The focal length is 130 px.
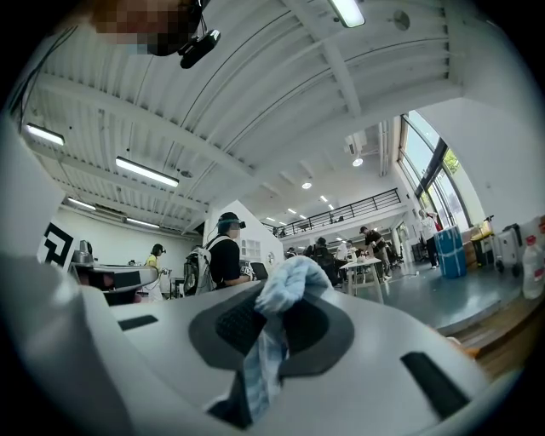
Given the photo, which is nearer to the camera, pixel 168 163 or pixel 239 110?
pixel 239 110

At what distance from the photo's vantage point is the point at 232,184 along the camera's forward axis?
2733mm

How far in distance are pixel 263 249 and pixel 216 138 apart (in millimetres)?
4457

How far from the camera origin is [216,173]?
2367 millimetres

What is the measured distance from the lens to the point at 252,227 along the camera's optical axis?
5.12 meters

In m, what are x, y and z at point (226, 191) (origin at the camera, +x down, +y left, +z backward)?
(-0.601, 1.133, -2.881)

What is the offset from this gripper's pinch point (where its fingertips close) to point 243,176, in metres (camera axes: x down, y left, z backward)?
(-0.797, 0.570, -2.179)

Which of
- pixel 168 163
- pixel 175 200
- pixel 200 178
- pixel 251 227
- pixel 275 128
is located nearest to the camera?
pixel 275 128

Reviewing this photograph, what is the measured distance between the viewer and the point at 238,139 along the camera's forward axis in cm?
173.2

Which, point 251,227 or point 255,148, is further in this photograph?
point 251,227

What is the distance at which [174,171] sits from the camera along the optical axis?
210.3cm

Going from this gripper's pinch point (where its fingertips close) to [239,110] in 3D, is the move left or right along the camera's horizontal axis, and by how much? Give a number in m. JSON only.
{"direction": "left", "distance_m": 0.441}

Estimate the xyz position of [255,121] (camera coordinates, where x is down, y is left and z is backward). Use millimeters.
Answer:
(-1296, 271, -1494)

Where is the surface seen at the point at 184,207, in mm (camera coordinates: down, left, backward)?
(-287, 2798, -3468)

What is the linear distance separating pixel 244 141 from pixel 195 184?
1.61m

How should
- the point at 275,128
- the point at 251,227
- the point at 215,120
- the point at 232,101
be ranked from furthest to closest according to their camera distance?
1. the point at 251,227
2. the point at 275,128
3. the point at 215,120
4. the point at 232,101

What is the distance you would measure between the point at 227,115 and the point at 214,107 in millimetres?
227

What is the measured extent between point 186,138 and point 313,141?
71.47 inches

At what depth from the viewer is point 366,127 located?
1293 millimetres

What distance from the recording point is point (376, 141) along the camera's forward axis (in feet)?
13.75

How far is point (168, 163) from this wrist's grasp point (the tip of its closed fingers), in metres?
2.84

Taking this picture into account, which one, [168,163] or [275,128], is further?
[168,163]

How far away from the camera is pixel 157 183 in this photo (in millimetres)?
2299

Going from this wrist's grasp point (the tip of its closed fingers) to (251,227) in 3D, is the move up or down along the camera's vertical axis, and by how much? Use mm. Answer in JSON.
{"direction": "down", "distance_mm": 394}

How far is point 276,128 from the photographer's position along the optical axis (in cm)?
162.6

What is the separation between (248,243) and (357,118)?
4547mm

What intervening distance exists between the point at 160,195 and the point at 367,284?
466.8 cm
